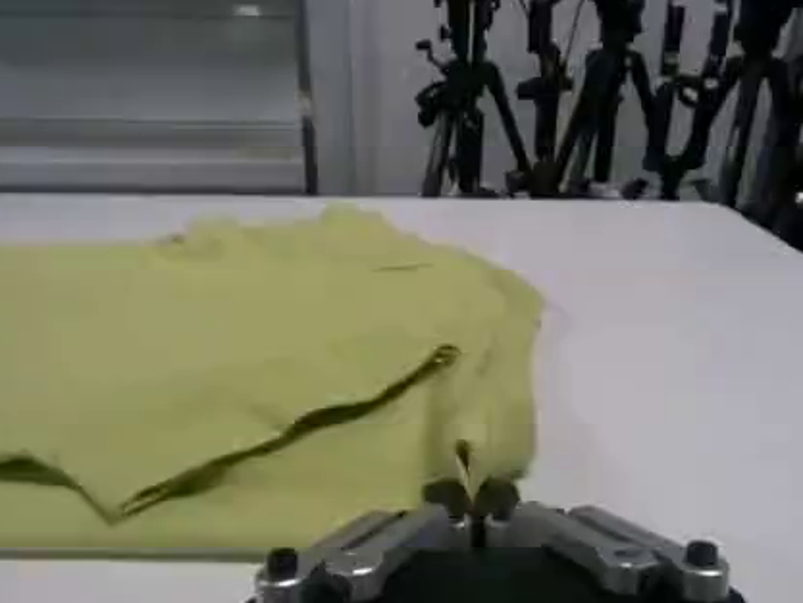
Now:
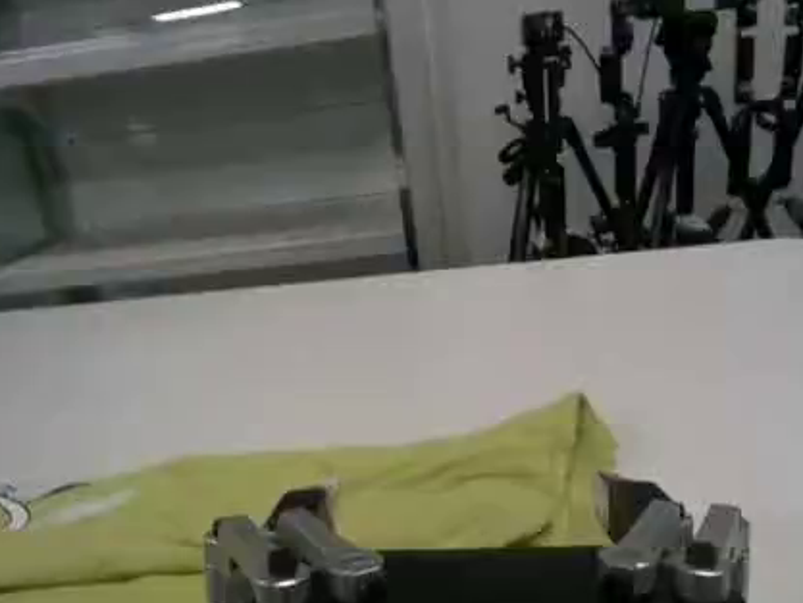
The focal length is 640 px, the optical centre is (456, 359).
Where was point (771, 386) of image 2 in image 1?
[684, 350]
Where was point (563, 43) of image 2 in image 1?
out of view
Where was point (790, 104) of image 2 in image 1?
[712, 83]
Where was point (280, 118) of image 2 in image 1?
[174, 22]
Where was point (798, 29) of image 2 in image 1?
[727, 8]
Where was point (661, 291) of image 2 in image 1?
[573, 244]
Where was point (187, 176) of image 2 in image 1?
[59, 74]
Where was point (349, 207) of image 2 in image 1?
[247, 132]
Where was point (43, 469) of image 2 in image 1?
out of view
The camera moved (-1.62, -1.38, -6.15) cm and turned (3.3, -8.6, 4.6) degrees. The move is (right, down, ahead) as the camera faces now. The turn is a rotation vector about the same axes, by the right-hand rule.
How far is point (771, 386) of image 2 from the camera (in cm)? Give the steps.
Match in image 1: (684, 350)
Lens distortion: small
Corrected for the turn = (684, 350) rotated by (-3.3, 8.6, -4.6) degrees = (799, 364)
Disparity in x = 799 - 771 = 28 px
Pixels from centre = 799 - 456 = 343 px
Depth = (focal length × move right - pixels from centre × move ahead) / disparity = (640 × (-1.62) - 343 × (-6.15)) / 28 = (-1036.8 - (-2109.45)) / 28 = 1072.65 / 28 = 38.3 cm
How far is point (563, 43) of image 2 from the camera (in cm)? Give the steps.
Match in image 1: out of view, so can't triangulate
Estimated depth ≈ 105.1 cm
